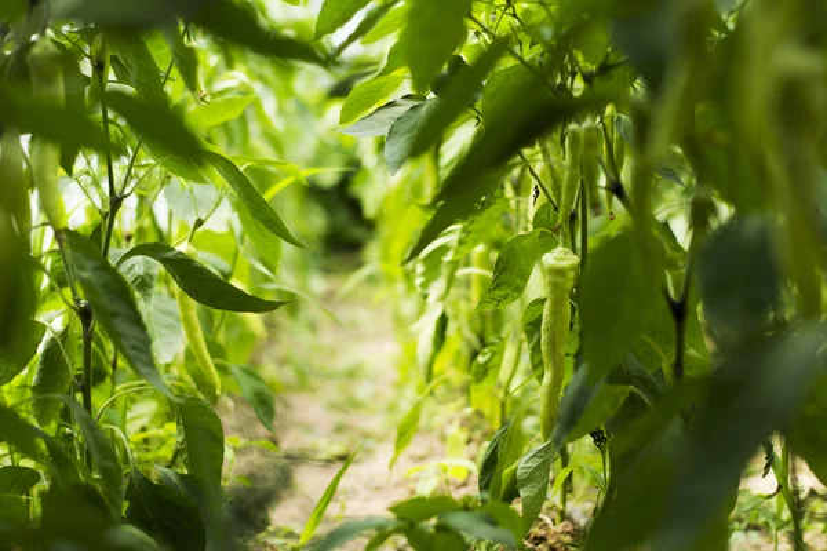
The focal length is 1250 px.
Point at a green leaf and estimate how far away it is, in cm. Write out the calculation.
Location: (496, 153)
Edges: (407, 259), (550, 97)
Apparent span = √((550 − 407)² + (259 − 97)²) = 216 px
True span ≈ 12.9 cm
Depth = focal length × true span ÷ apparent span = 1250 × 12.9 ÷ 216 = 74.7 cm
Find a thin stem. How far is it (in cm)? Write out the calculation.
Location: (535, 177)
Edges: (517, 150), (553, 203)
Apparent span = √((553 − 517)² + (203 − 150)²) = 64 px
True span ≈ 5.4 cm
Depth = focal length × true span ÷ apparent span = 1250 × 5.4 ÷ 64 = 105.5 cm
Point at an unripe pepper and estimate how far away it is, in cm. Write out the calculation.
Location: (556, 329)
Edges: (546, 438), (563, 247)
Apparent span = √((563 − 546)² + (438 − 247)²) = 192 px
True span ≈ 15.0 cm
Depth = focal length × true span ÷ apparent span = 1250 × 15.0 ÷ 192 = 97.7 cm
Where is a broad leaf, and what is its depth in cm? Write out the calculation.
Location: (200, 280)
Edges: (133, 247), (272, 310)
Apparent span = √((272 − 133)² + (310 − 247)²) = 153 px
True span ≈ 12.2 cm
Depth = focal length × true span ÷ apparent span = 1250 × 12.2 ÷ 153 = 99.7 cm
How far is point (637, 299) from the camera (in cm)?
82.7
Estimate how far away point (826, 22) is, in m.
0.707
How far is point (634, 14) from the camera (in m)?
0.735
